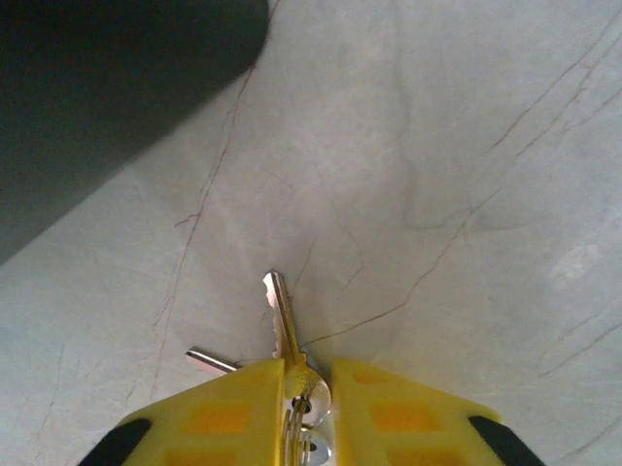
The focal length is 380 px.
<question>Range to the key at (283,321) in centimetres?</question>
<answer>I'd estimate 9.1 cm.</answer>
<question>What's the 3D distance the key at (283,321) to the spot at pixel (217,277) in centimetres?</question>
<answer>I'd say 2.0 cm.</answer>
<question>Which lies at a shorter distance from the camera: the spot at pixel (275,54) or the spot at pixel (217,277)?</question>
<answer>The spot at pixel (275,54).</answer>
<question>The spot at pixel (175,291) is how far from the camera in centimetres?</question>
<answer>Its depth is about 9.9 cm.</answer>
<question>Check whether the distance from the camera to the spot at pixel (395,253) exceeds 5 cm. Answer yes or no.</question>
<answer>yes</answer>
<question>Determine whether the spot at pixel (318,28) is located at a distance greater than 20 cm from the camera. Answer yes or no.</question>
<answer>no</answer>
<question>Estimate the camera's range to the spot at pixel (424,198). Report lengths in centimetres.</question>
<answer>It's roughly 7.5 cm from the lens.</answer>
<question>Estimate depth: the spot at pixel (198,378). Report lengths in centimetres.</question>
<answer>The spot at pixel (198,378) sits about 10.7 cm away.</answer>
